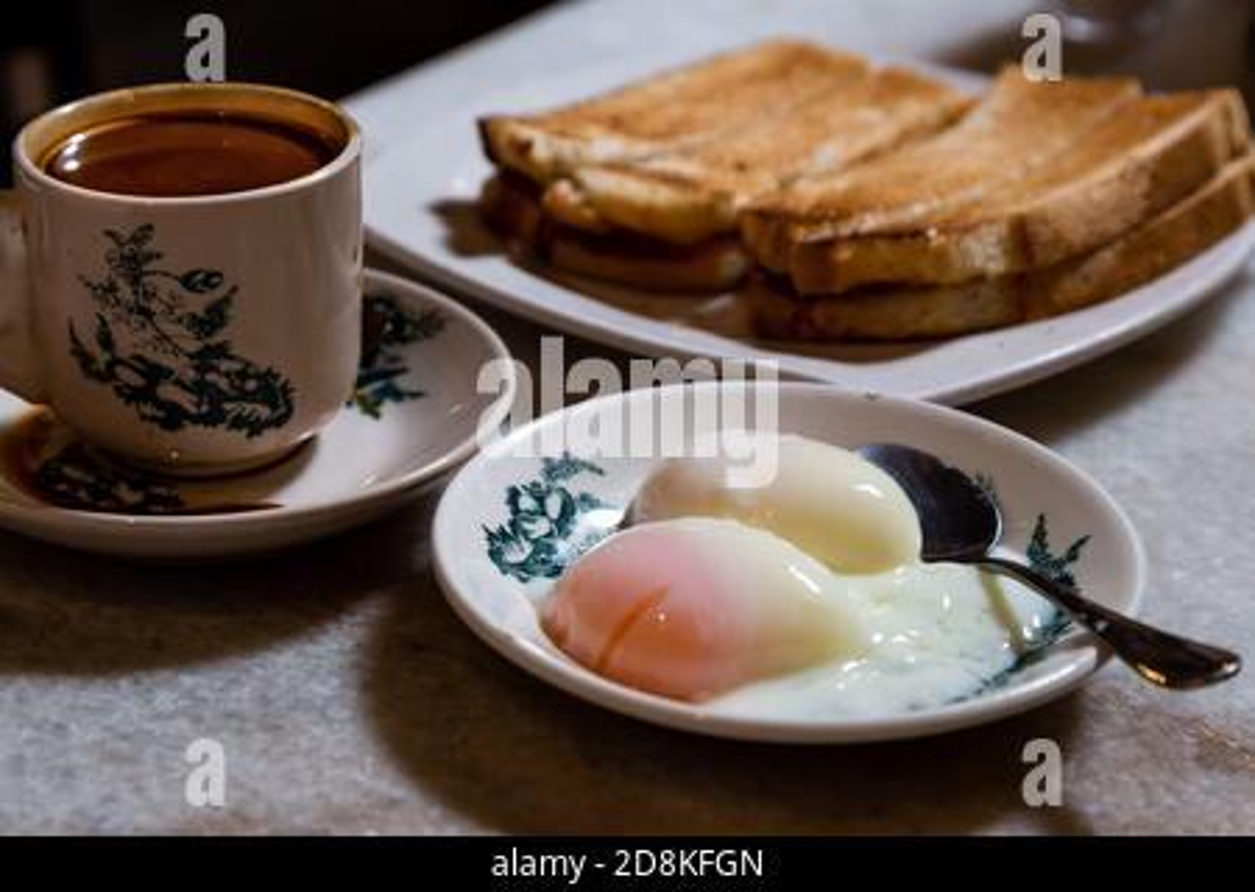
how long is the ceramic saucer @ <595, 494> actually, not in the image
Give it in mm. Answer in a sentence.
Tip to tip, the ceramic saucer @ <595, 494> measures about 155 mm.
